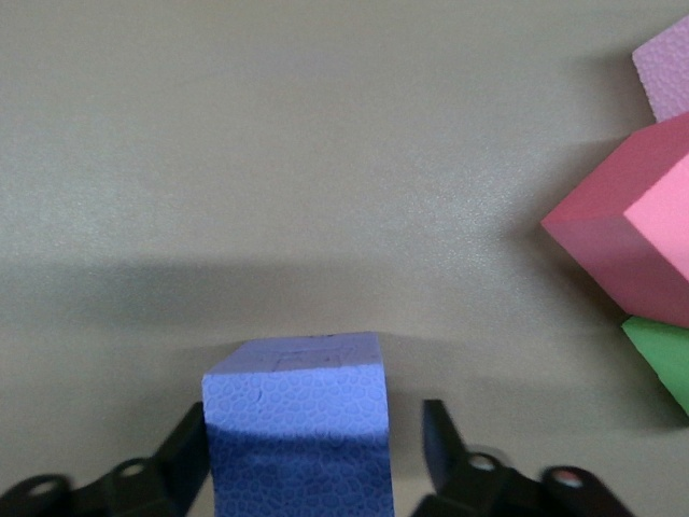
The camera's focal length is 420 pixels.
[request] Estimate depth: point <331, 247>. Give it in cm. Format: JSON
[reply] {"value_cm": 19.1}
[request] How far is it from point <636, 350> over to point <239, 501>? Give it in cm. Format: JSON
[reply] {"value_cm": 18.1}
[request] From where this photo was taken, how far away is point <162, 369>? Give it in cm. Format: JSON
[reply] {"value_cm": 19.1}
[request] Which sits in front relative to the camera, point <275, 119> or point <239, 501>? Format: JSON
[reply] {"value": "point <239, 501>"}
